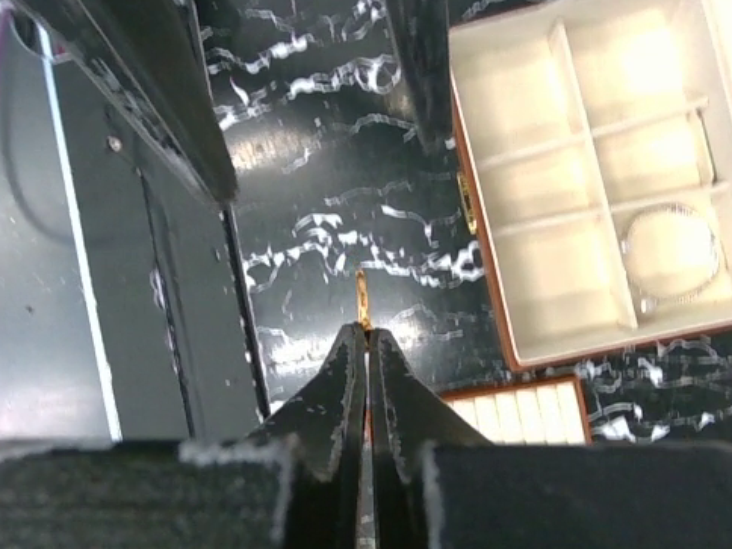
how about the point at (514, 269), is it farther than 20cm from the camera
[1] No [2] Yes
[2]

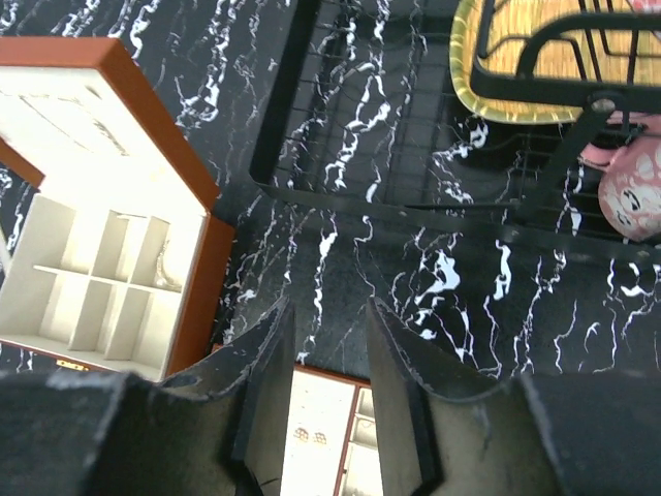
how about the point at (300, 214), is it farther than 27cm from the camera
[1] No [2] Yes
[2]

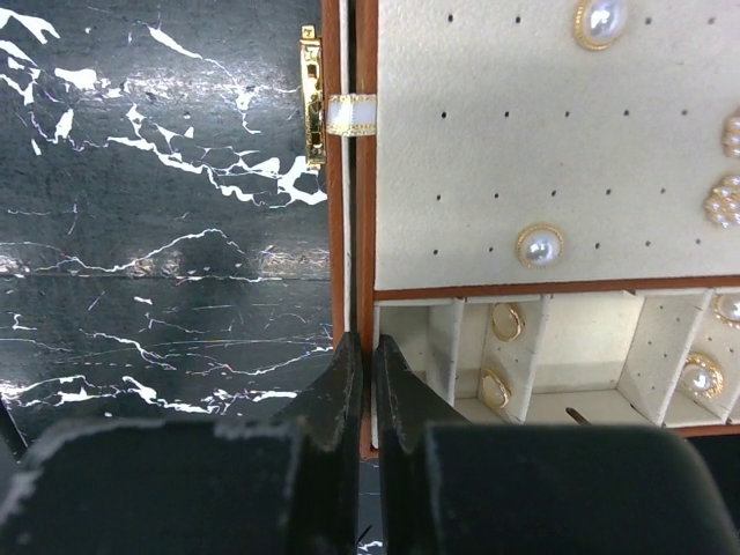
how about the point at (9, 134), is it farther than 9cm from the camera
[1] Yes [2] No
[1]

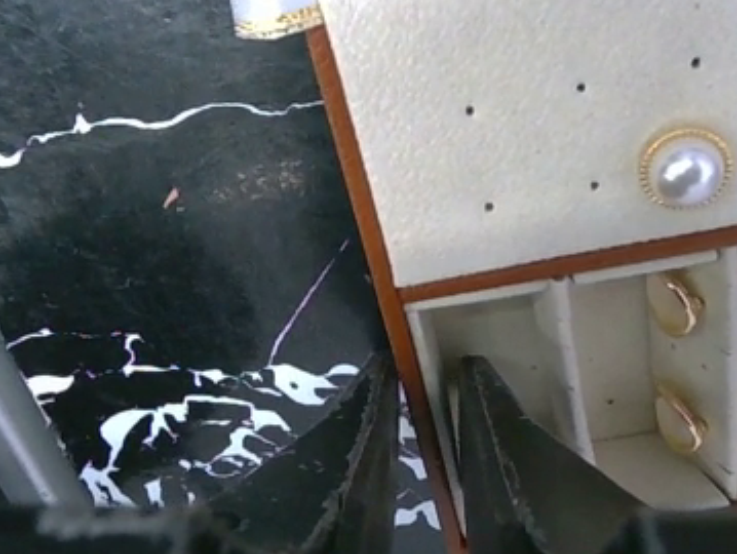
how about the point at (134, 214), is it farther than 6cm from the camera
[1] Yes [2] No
[1]

